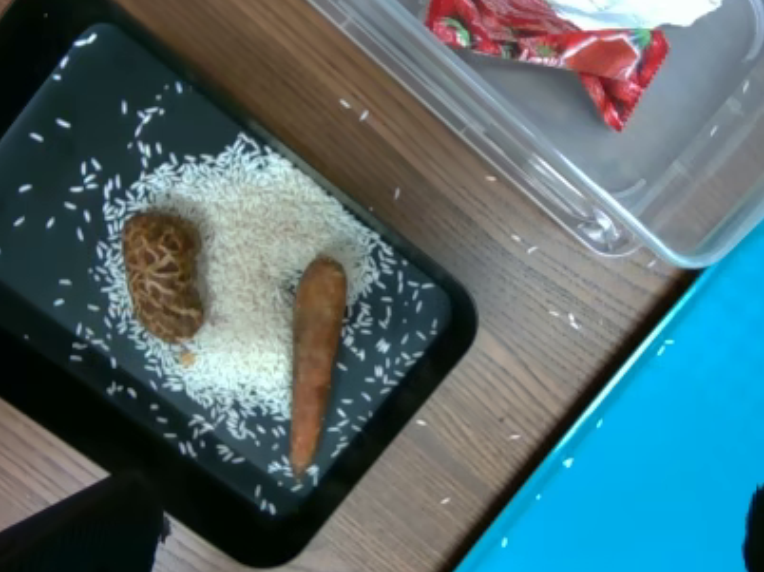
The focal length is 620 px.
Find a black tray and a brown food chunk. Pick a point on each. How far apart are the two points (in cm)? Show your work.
Black tray: at (65, 59), depth ≈ 31.6 cm
Brown food chunk: at (158, 236), depth ≈ 30.9 cm
Gap in the image plane ≈ 10.6 cm
Depth gap = 31.6 − 30.9 = 0.7 cm
Straight-line distance = √(gap in the image plane² + depth gap²) = √(10.6² + 0.7²) = 10.6 cm
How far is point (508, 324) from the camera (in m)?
0.358
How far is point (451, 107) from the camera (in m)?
0.337
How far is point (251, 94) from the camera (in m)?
0.330
